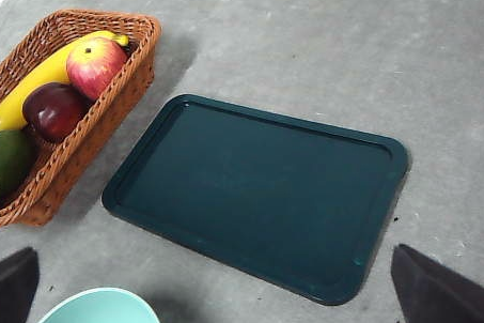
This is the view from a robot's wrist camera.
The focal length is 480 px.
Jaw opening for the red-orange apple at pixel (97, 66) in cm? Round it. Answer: I'd say 7 cm.
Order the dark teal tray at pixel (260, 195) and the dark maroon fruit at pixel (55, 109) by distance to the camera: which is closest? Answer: The dark teal tray is nearer the lens.
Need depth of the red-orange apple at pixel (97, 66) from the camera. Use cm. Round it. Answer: The depth is 53 cm.
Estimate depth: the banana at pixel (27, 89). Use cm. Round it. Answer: 57 cm or so.
